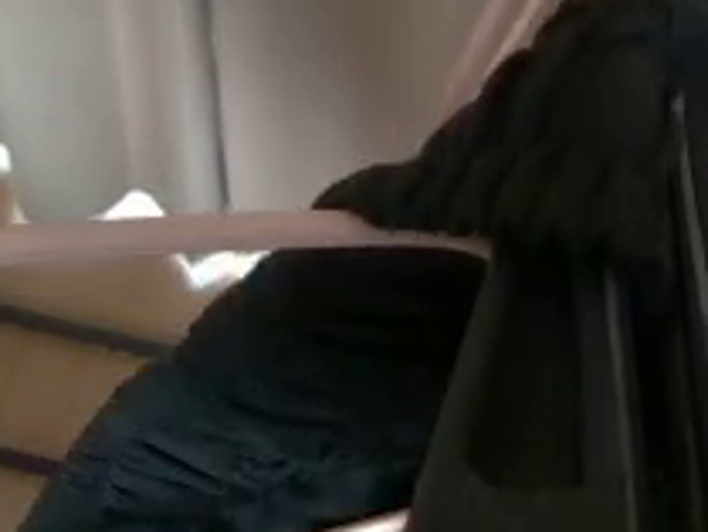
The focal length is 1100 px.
**Let me know the depth of the surface at (22, 398). (Unit: m)**
~1.29 m

**which one is more distant the surface at (35, 164) or the surface at (259, 45)**
the surface at (35, 164)

**Compute the depth of the surface at (127, 140) in camera coordinates. (Unit: m)**
~1.26 m

**For this image, determine the depth of the surface at (93, 194). (Unit: m)**
~1.39 m

**How much distance lies between the surface at (69, 188) and the surface at (259, 45), point to point? (Unit: m)**
~0.43 m

**How far away from the viewer does the surface at (69, 188) sit? (Unit: m)**
~1.39 m

**Could you estimate how far the surface at (38, 401) is from the camera? (Unit: m)**
~1.29 m

**how far is it the surface at (22, 398) to the surface at (127, 140)
(Unit: m)**
~0.31 m

